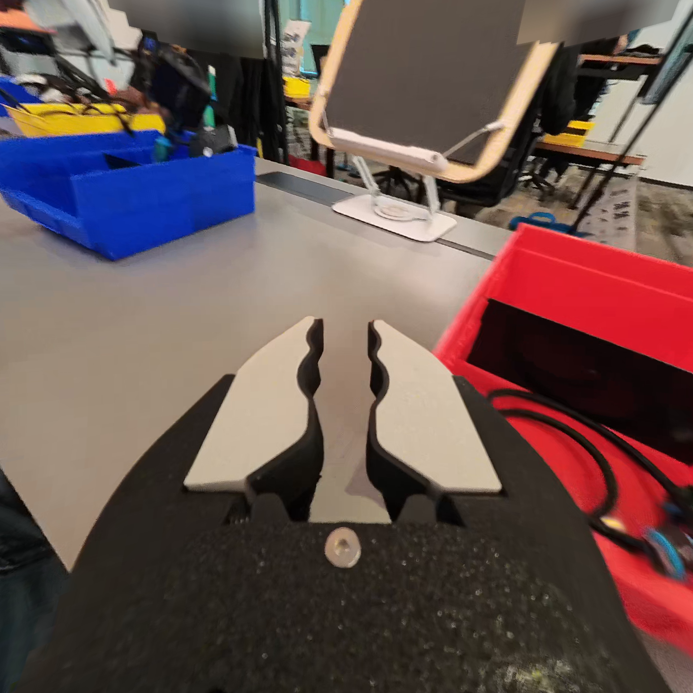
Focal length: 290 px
What's the z-distance of the white stand at [405, 210] from the camera? No need to be exact. Tell me briefly.

618 millimeters.

I'm trying to figure out if the grey table at [187, 318] or the blue bin at [150, 195] is closer to the camera. Which? Answer in a sentence.

The grey table is closer to the camera.

I need to know: is the point at [414, 388] over 200 millimeters from the camera? Answer yes or no.

no

how far away is the red bin at [600, 277] from the camera in this shot
No need to be exact. Tell me briefly.

Roughly 307 millimeters from the viewpoint.

How far into the scene is the point at [249, 283], counting from the camera? No need to be exact. Answer in a sentence.

I'd estimate 378 millimeters.

Depth reading at the point at [679, 238]? No need to be exact. Answer in a sentence.

I'd say 2819 millimeters.

